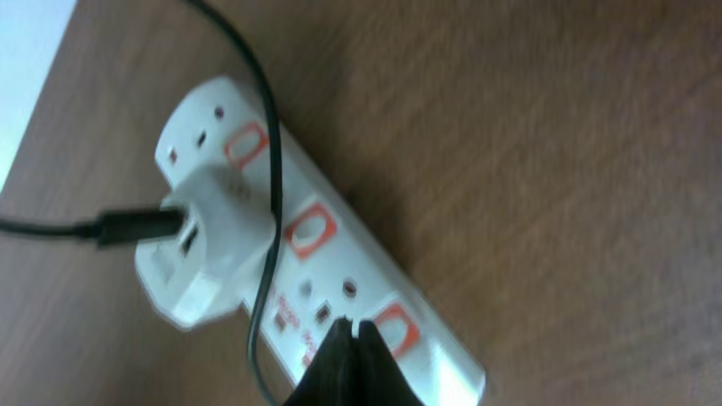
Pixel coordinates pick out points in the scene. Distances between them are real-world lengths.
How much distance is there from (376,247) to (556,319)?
0.075 m

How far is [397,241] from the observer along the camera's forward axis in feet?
0.549

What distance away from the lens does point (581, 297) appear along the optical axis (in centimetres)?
13.4

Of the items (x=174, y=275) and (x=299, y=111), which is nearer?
(x=174, y=275)

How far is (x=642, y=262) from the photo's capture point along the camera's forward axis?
125mm

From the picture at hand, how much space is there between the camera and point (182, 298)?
0.149 meters

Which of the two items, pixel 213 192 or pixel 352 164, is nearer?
pixel 213 192

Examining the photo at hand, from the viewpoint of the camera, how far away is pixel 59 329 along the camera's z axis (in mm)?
320

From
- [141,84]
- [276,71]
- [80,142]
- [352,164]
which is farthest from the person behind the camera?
[80,142]

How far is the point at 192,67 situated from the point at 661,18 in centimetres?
23.7

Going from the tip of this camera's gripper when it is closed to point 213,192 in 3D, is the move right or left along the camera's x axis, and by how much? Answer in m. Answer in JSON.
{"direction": "left", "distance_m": 0.055}

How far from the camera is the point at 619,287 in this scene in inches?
5.04

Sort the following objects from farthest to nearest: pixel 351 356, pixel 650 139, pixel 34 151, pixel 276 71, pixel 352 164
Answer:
pixel 34 151 → pixel 276 71 → pixel 352 164 → pixel 650 139 → pixel 351 356

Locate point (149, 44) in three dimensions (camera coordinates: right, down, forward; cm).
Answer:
(-14.6, -11.1, 25.5)

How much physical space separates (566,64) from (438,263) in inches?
3.61

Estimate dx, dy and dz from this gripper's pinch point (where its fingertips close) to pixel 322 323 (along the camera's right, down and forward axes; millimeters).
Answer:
(-15, 16, 60)

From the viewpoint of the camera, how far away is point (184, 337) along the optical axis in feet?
0.782

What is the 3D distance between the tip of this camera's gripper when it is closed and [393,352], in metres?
0.053

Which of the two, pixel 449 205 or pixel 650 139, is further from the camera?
pixel 449 205

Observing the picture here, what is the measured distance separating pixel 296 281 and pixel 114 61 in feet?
0.793

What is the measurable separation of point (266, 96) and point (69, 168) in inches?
9.85

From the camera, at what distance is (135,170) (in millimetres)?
263

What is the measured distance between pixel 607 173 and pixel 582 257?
1.25 inches

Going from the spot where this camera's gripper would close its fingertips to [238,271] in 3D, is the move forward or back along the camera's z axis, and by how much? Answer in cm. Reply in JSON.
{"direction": "forward", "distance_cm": 5.4}

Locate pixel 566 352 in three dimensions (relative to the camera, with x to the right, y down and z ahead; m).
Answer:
(0.078, 0.056, 0.136)

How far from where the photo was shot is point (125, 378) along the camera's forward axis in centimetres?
27.1

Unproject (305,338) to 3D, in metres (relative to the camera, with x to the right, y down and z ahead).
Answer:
(-0.023, 0.060, 0.159)
